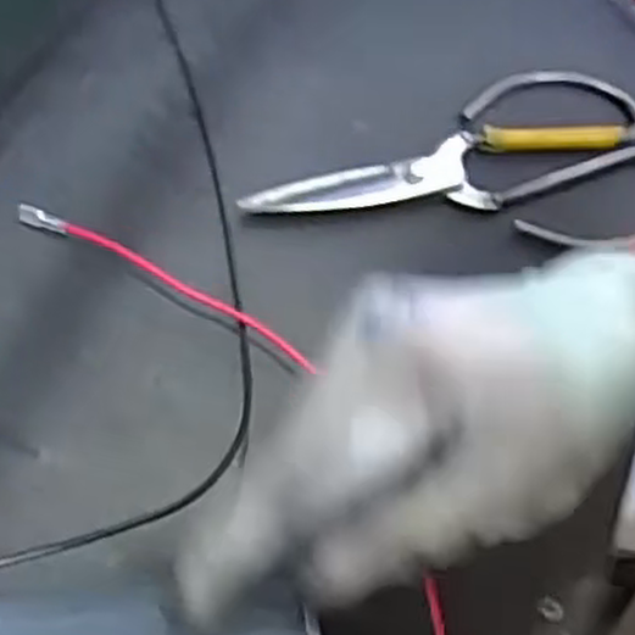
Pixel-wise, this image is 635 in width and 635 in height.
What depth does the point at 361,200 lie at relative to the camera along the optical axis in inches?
17.41

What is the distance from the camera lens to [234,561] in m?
0.254

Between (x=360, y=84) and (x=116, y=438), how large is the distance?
222 mm

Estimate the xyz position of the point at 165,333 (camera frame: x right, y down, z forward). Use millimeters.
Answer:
(-64, 7, 402)

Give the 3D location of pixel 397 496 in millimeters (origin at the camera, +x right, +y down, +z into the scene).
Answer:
(21, 46, 260)

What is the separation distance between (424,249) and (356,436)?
8.01 inches

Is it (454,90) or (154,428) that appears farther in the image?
(454,90)

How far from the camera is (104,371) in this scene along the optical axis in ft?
1.293

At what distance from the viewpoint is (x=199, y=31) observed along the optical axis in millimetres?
491

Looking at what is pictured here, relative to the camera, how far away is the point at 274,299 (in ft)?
1.369

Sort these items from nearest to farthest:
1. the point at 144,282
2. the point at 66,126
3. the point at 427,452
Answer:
the point at 427,452 → the point at 144,282 → the point at 66,126

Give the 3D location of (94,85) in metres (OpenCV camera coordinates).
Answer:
(-0.112, -0.116, 0.472)

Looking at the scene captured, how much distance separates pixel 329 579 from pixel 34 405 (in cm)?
16.8

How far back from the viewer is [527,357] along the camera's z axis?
259 mm

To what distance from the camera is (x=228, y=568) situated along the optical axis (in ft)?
0.834

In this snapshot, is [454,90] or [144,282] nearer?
[144,282]

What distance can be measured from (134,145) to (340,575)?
10.13 inches

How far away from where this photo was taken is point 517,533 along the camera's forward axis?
0.891 ft

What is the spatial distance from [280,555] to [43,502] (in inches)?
5.77

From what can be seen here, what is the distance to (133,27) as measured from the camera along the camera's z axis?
489mm

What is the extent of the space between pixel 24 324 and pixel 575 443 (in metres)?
0.237

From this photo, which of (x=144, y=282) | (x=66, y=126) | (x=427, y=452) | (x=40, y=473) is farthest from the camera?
(x=66, y=126)

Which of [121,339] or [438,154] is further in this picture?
[438,154]
